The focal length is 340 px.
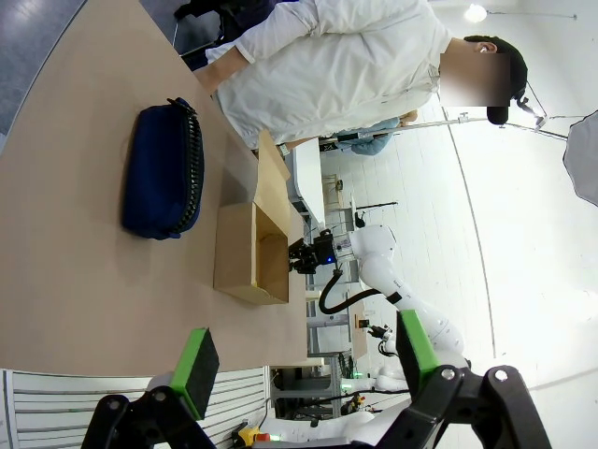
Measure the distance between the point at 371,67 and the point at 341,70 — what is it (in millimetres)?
78

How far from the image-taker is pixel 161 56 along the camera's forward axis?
0.543m

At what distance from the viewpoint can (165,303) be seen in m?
0.507

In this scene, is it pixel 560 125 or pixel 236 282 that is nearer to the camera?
pixel 236 282

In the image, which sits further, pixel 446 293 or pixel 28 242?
pixel 446 293

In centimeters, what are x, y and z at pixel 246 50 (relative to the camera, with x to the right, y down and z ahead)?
(-13.1, -43.9, 74.2)

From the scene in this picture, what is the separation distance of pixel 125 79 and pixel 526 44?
18.898ft

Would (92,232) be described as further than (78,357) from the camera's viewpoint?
Yes

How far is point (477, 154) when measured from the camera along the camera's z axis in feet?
13.834

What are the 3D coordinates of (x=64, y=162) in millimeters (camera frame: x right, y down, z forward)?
(-284, -81, 333)

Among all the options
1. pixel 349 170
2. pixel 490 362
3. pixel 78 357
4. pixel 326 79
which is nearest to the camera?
pixel 78 357

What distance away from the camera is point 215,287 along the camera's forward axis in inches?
26.28

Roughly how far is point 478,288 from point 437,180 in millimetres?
1554

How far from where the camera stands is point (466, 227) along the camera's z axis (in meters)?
4.031

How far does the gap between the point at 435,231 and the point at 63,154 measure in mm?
4342

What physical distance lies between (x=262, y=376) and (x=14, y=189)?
105.5 centimetres

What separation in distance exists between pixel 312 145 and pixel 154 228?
154.6cm

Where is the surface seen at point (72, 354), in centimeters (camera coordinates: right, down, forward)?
(-26.2, 14.4, 31.0)

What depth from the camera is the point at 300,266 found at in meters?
1.027

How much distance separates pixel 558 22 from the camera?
12.186 ft

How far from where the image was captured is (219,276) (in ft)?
2.196

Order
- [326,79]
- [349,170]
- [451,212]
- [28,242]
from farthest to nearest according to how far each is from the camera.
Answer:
[349,170] > [451,212] > [326,79] > [28,242]

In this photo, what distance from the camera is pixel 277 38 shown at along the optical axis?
2.393 feet
